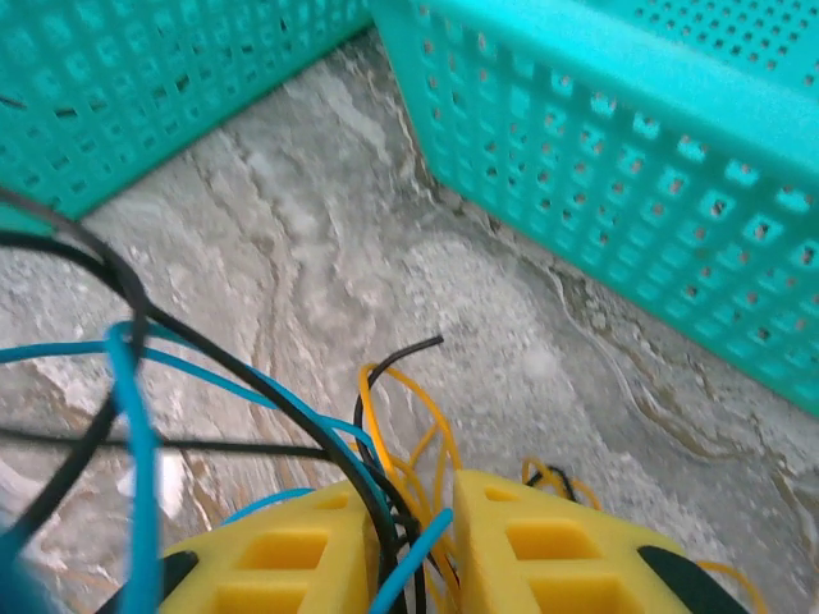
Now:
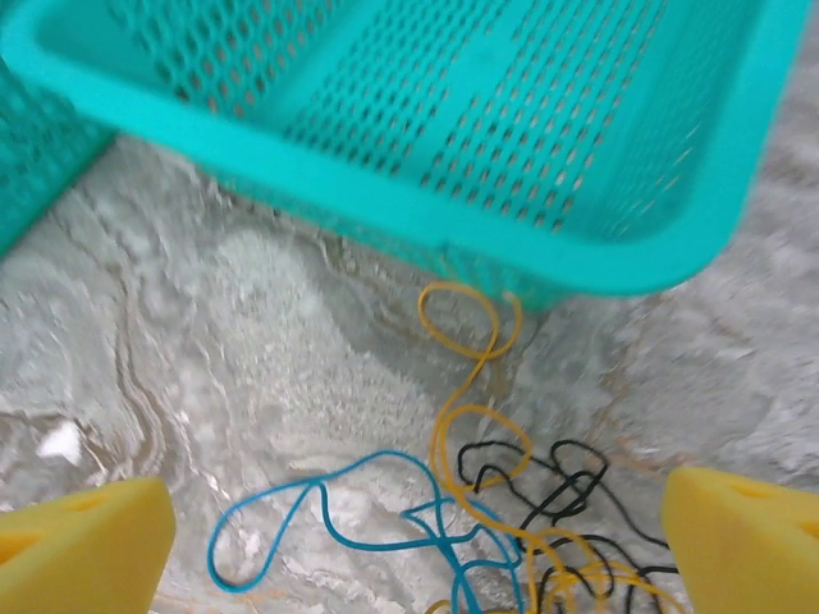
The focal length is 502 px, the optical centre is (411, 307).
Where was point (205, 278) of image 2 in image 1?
[390, 287]
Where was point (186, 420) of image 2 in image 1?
hidden
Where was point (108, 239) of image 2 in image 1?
[259, 203]
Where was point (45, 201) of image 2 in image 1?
[190, 136]
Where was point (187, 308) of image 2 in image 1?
[362, 324]
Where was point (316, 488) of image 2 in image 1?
out of view
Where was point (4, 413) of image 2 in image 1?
[79, 409]
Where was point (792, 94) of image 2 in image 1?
out of view
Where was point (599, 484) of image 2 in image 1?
out of view
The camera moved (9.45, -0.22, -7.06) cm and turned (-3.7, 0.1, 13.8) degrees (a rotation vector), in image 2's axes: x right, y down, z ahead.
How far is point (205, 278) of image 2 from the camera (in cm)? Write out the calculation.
In image 1: (390, 287)
Lens distortion: small
Without the rotation = (390, 287) rotated by (3.7, -0.1, -13.8) degrees = (381, 260)
Shift in x = 381 − 205 = 176 px
Pixels from centre = 381 − 411 = -30 px
Depth = (focal length × move right − pixels from centre × move ahead) ÷ shift = (502 × 9.45 − (-30) × (-7.06)) ÷ 176 = (4743.9 − 211.8) ÷ 176 = 4532.1 ÷ 176 = 25.8 cm
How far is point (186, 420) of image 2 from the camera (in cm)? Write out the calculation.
In image 1: hidden, so can't triangulate
Depth ≈ 22.4 cm
